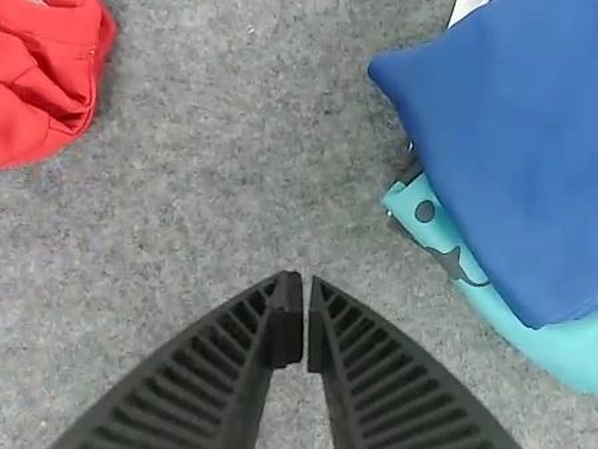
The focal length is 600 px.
[request] Distance of pixel (121, 351) from camera < 60 cm? Return a boolean.
[reply] true
[request] Compute the depth of the blue shirt seen at (584, 111) in camera coordinates.
[reply] 25.7 cm
[request] distance from the blue shirt seen at (584, 111) to pixel (59, 17)?
[reply] 22.8 cm
[request] Calculate the distance from pixel (45, 35) to pixel (422, 8).
[reply] 18.1 cm
